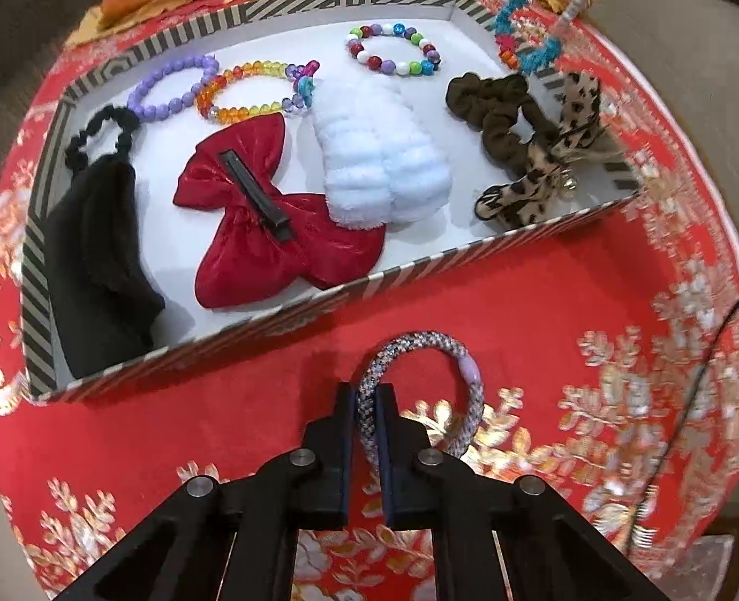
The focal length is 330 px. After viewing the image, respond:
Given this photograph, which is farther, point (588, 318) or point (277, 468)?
point (588, 318)

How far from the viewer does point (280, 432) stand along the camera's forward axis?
0.124m

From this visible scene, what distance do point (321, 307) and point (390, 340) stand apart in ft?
0.117

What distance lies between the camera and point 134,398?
119mm

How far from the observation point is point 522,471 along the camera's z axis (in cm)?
12.8

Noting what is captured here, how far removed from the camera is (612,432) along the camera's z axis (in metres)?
0.138

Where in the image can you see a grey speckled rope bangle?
(470,376)

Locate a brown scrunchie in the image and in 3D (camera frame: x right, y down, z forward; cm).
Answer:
(495, 110), at (7.0, -10.6, 15.3)

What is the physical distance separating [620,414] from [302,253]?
0.191 metres

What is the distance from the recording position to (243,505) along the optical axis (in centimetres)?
5.7

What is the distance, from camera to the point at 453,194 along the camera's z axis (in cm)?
15.8

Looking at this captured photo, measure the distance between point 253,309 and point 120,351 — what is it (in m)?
0.058

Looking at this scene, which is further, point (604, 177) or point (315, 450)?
point (604, 177)

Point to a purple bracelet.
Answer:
[173,92]

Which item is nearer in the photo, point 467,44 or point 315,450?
point 315,450

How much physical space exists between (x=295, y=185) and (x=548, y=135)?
14.2 centimetres

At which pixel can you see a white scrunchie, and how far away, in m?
[377,153], 0.114 m

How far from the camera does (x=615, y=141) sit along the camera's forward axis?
0.141 metres

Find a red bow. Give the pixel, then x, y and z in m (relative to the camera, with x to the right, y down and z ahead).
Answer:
[269,217], at (-0.039, -0.033, 0.123)

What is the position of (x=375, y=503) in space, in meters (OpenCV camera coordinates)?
(0.003, 0.085, 0.120)

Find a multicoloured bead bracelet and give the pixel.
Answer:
[393,49]

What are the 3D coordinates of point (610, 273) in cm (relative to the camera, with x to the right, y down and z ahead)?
(14.8, -1.8, 16.3)

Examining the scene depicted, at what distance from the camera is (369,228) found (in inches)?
5.30
